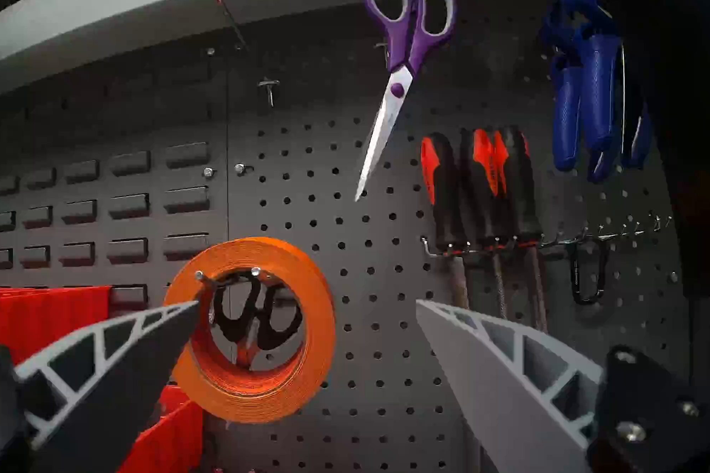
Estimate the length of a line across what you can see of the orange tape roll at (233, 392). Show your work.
Actual size ≈ 11.6 cm
Opposite edges: (241, 239), (263, 422)
Apparent size = sqrt((263 - 241)^2 + (422 - 239)^2) = 184 px
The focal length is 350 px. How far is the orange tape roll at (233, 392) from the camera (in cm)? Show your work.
Depth = focal length * actual size / apparent size = 350 * 11.6 / 184 = 22.1 cm
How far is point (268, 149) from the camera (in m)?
0.360
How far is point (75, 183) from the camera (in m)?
0.400
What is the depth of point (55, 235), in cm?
39.3
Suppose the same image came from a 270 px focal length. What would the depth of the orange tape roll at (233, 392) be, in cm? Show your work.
Depth = focal length * actual size / apparent size = 270 * 11.6 / 184 = 17.0 cm
